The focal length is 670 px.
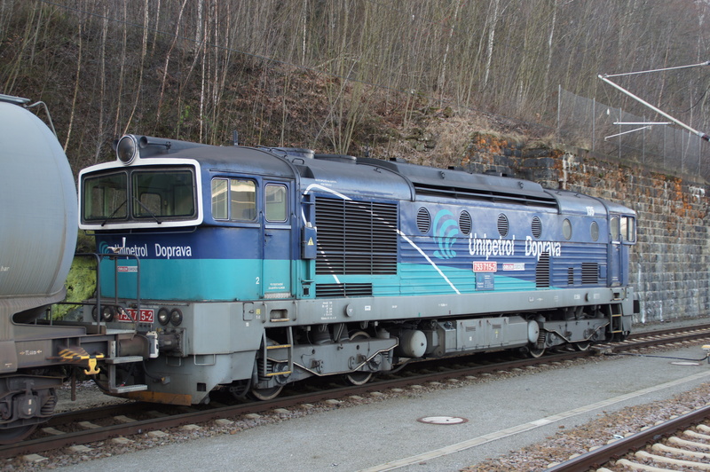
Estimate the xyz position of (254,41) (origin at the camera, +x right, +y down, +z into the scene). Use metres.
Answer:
(-2.94, -5.68, 19.48)

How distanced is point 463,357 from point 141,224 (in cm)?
846

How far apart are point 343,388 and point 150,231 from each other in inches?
153

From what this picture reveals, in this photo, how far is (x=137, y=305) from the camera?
867 cm

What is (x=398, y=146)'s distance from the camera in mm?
20641

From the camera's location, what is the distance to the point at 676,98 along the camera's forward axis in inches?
1636

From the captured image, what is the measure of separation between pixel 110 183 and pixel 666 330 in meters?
16.9

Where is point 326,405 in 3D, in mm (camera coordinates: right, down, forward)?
(-422, 2488, 9789)

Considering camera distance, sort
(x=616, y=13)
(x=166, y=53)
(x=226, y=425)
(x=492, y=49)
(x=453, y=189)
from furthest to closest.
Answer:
(x=616, y=13), (x=492, y=49), (x=166, y=53), (x=453, y=189), (x=226, y=425)

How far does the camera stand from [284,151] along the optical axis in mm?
10539

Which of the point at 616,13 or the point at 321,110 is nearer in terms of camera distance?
the point at 321,110

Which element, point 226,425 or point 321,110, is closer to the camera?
point 226,425

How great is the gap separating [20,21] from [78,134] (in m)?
3.59

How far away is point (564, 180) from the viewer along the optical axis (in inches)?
828

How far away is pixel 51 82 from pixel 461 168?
32.0ft

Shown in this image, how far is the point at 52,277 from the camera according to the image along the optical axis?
6.48 meters

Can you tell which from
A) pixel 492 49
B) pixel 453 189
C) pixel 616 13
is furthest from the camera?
pixel 616 13

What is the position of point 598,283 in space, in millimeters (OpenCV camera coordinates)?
(5938, 1157, 16297)

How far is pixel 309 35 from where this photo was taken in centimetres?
2244

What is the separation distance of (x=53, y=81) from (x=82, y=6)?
250cm

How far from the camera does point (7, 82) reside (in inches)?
550

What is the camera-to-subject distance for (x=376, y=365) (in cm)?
1095

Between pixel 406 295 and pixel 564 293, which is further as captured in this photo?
pixel 564 293
